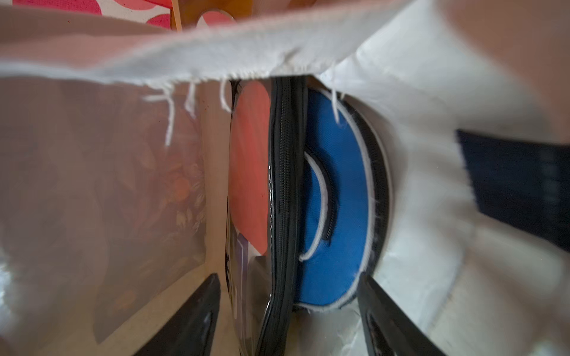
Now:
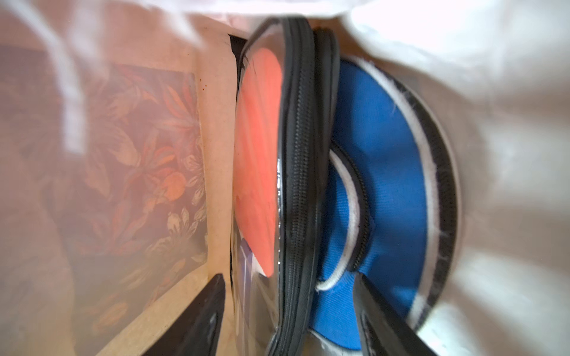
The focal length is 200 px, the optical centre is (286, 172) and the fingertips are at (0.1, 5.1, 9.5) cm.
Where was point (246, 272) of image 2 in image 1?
[244, 257]
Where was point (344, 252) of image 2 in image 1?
[318, 223]
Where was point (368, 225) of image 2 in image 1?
[334, 204]
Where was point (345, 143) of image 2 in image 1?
[315, 148]
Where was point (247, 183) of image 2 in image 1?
[241, 184]
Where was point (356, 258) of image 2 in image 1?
[327, 229]
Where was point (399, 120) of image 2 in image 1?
[349, 131]
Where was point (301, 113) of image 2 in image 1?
[283, 125]
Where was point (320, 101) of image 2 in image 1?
[296, 118]
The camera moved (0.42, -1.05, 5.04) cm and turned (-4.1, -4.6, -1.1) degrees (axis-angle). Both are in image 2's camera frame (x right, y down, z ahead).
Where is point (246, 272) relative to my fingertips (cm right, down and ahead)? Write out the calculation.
Same point in image 1: (244, 257)
Lens distortion: small
Corrected for the turn = (244, 257) rotated by (4.1, 4.6, 1.1) degrees = (260, 239)
Shift in y = 239 - 272 = -33 px
Pixels from centre = 239 - 172 = 67 px
Depth = (focal length * move down - pixels from centre * move ahead) / shift = (200 * (-1.05) - 67 * 5.04) / (-33) = (-210 - 337.68) / (-33) = -547.68 / (-33) = 16.6 cm
Right of the camera ~ -3.3 cm
Down from the camera ~ 7.8 cm
Offset = (right, down, depth) - fingertips = (-3.3, 7.8, 16.6) - (0.1, 5.1, 9.5) = (-3.4, 2.7, 7.1) cm
Would closing now pinch that exact spot? no
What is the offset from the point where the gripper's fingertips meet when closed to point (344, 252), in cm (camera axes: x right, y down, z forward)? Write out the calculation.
Same point in image 1: (318, 223)
Lens distortion: small
Corrected for the turn = (318, 223) rotated by (4.1, 4.6, 1.1) degrees = (333, 209)
Shift in y = 209 - 252 = -43 px
Pixels from centre = 209 - 172 = 37 px
Depth = (focal length * move down - pixels from centre * move ahead) / shift = (200 * (-1.05) - 37 * 5.04) / (-43) = (-210 - 186.48) / (-43) = -396.48 / (-43) = 9.2 cm
Right of the camera ~ 2.7 cm
Down from the camera ~ 3.4 cm
Offset = (right, down, depth) - fingertips = (2.7, 3.4, 9.2) - (0.1, 5.1, 9.5) = (2.6, -1.7, -0.3) cm
Would closing now pinch that exact spot? maybe
